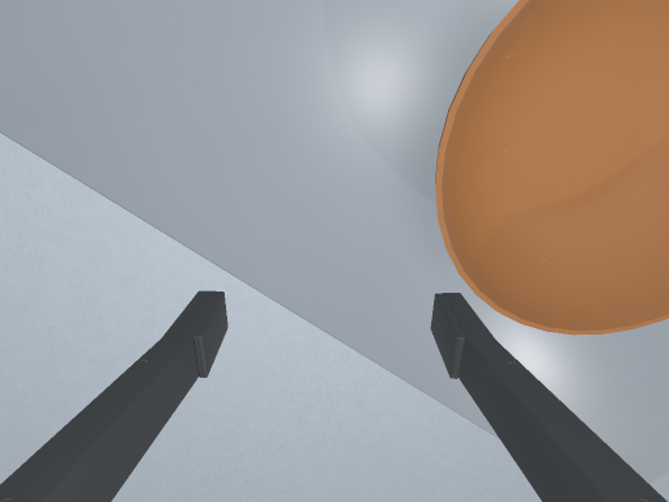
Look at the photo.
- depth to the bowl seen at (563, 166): 23 centimetres
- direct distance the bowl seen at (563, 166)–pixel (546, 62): 6 centimetres
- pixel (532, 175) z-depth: 24 centimetres
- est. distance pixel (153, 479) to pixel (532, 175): 197 centimetres
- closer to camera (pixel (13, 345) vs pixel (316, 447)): pixel (13, 345)
